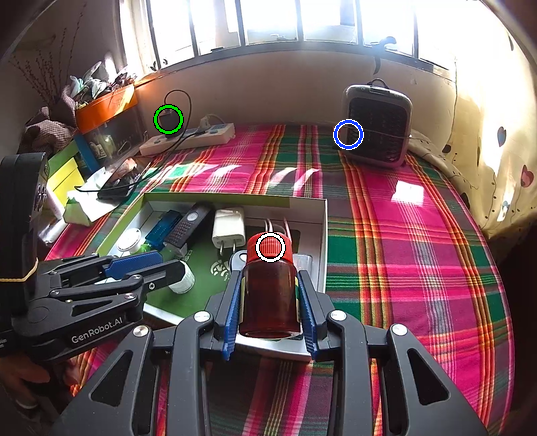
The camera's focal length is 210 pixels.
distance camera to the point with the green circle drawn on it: 41 centimetres
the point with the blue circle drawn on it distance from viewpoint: 29 centimetres
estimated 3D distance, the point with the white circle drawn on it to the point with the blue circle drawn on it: 27 centimetres
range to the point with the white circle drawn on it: 11 centimetres
